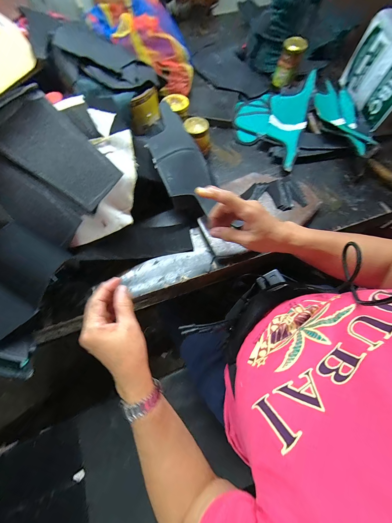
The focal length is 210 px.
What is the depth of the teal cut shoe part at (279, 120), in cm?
54.4
